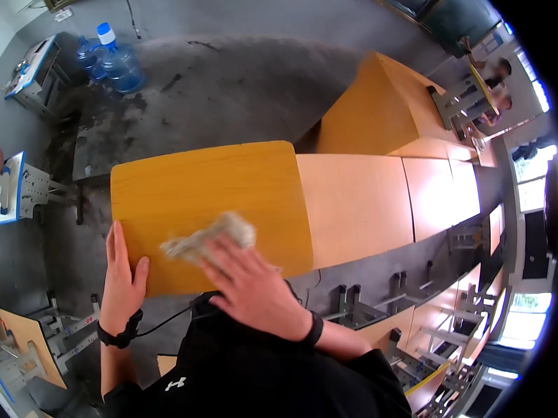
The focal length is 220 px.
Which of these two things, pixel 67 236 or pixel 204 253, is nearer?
pixel 204 253

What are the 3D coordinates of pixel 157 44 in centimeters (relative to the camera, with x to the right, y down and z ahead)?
(-92.6, -141.0, 117.5)

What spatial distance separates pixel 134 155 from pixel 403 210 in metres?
1.578

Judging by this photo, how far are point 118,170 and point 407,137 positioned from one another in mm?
1027

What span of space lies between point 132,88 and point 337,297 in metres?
2.224

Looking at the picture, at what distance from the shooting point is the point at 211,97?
1255 mm

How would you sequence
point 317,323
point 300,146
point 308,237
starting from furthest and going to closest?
1. point 300,146
2. point 308,237
3. point 317,323

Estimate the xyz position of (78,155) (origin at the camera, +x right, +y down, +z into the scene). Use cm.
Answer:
(-134.9, -38.3, 95.4)

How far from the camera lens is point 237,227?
0.994 ft

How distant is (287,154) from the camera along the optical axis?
0.369m

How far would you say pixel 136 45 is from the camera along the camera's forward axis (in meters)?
1.027

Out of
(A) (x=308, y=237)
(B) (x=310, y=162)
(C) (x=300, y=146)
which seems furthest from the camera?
(C) (x=300, y=146)

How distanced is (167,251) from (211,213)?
9.4cm

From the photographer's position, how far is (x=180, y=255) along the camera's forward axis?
0.304 meters

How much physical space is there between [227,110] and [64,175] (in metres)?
1.441

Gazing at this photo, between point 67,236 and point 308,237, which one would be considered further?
point 67,236

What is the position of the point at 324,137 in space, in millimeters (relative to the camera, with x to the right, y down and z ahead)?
(310, -452, 1313)

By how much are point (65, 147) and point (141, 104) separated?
0.836m

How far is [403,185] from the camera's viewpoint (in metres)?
0.993

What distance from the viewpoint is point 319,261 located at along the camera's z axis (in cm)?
83.9

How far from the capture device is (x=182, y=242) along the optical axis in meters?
0.306

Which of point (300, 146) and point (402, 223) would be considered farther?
point (300, 146)

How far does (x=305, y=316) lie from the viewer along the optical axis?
0.291 meters
